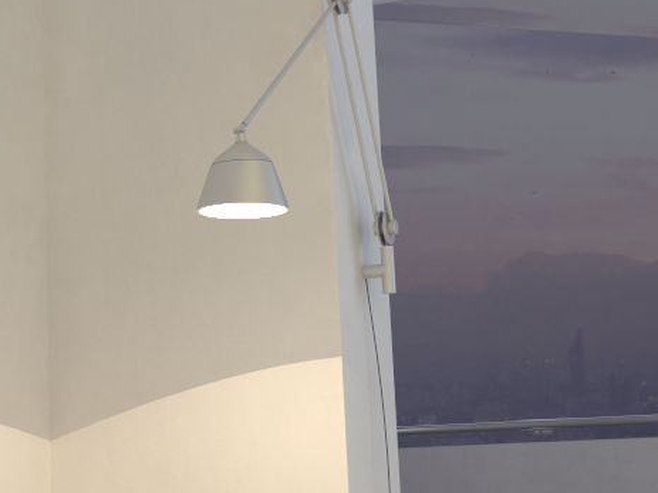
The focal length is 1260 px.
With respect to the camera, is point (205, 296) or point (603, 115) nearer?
point (205, 296)

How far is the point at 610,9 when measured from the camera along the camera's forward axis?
1113cm

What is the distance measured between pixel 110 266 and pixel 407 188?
7.02 metres

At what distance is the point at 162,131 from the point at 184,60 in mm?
167

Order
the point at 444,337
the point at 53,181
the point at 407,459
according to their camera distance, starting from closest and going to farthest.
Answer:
the point at 53,181, the point at 407,459, the point at 444,337

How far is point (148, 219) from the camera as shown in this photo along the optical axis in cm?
283

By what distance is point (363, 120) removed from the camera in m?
2.92

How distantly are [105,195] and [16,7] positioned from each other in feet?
1.57

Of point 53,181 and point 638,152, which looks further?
point 638,152

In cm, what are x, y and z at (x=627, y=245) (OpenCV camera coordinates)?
(246, -1, 1035)

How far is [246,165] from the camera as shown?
2.04 meters

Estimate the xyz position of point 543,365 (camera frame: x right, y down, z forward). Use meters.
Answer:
(1.70, 0.94, 9.94)

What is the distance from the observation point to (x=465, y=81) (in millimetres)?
10066

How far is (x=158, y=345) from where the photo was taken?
279 cm

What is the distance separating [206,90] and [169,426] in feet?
2.46

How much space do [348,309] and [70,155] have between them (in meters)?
0.76

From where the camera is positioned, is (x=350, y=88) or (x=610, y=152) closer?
(x=350, y=88)

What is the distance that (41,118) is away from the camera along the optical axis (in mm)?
2949

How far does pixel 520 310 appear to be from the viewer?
9.94 metres

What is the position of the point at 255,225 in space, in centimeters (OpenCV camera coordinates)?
(-16, -5, 274)

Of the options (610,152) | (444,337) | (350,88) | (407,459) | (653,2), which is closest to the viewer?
(350,88)

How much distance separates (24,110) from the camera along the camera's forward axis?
2887 millimetres

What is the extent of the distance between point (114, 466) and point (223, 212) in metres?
0.90
